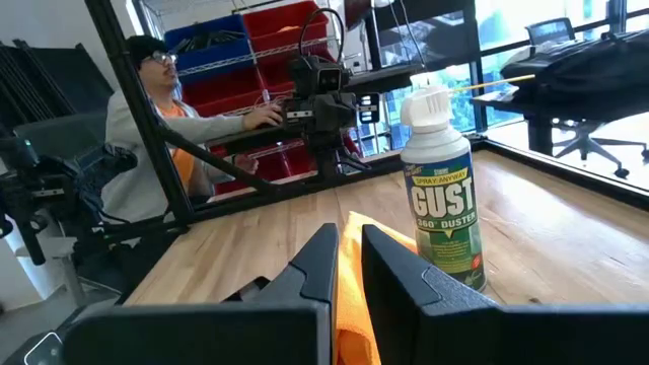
Who's farther from the camera here, the spot at pixel (4, 247) or the spot at pixel (162, 181)?
spot at pixel (4, 247)
Which is farther from the spot the photo was taken from, the spot at pixel (214, 204) or the spot at pixel (197, 28)?
spot at pixel (197, 28)
Between the spot at pixel (214, 204) and the spot at pixel (197, 28), how far is it? I need it in centimeters. Just the number.
183.3
From the camera, how far is the spot at pixel (590, 56)? I need it in centimeters. Just the number.
100.7
Estimate how far from the lens the spot at pixel (391, 49) is. I need it in centimeters. Just the number.
331.7
Compute the depth of the spot at pixel (408, 312) in camera coordinates. I need it in centimeters. Just the number.
6.5
